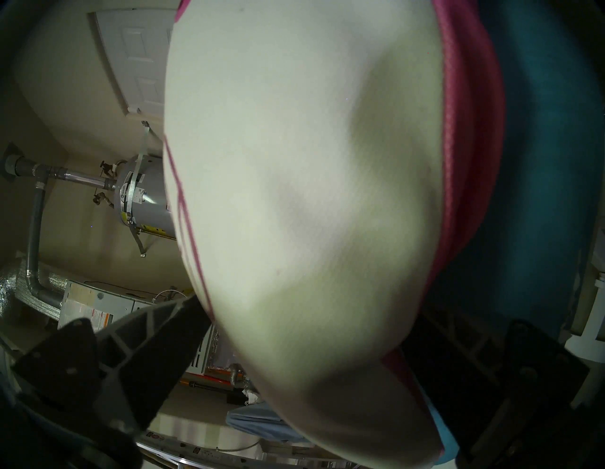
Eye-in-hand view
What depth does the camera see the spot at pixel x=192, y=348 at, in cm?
Approx. 8.2 centimetres
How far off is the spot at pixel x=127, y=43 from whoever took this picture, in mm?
Approx. 914 millimetres
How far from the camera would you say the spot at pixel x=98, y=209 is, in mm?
Approx. 1959 millimetres
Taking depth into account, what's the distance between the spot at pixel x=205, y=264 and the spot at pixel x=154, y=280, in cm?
Approx. 232.4 centimetres
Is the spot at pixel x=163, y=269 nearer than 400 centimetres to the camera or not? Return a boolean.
True
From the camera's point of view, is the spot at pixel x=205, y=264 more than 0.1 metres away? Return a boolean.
False
